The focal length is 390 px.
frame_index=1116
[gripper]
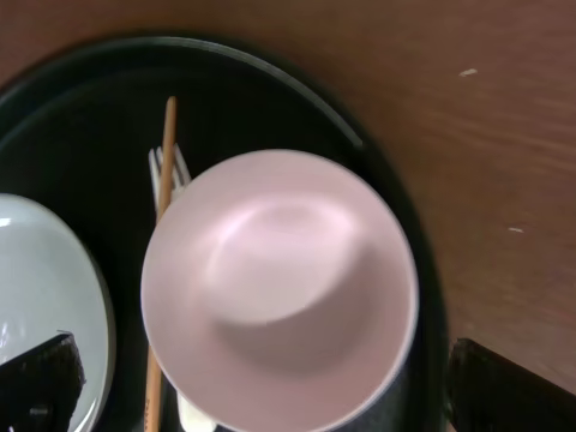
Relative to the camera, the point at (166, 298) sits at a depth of 18 cm.
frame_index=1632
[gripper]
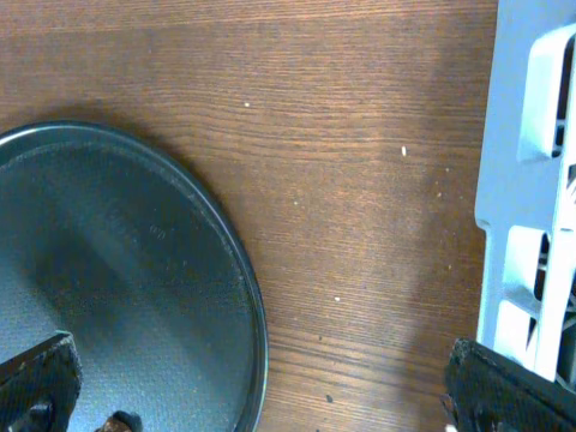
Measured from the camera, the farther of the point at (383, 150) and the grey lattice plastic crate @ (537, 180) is the point at (383, 150).
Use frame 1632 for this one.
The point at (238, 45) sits 30 cm from the camera.
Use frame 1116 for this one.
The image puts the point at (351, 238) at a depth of 19 cm.
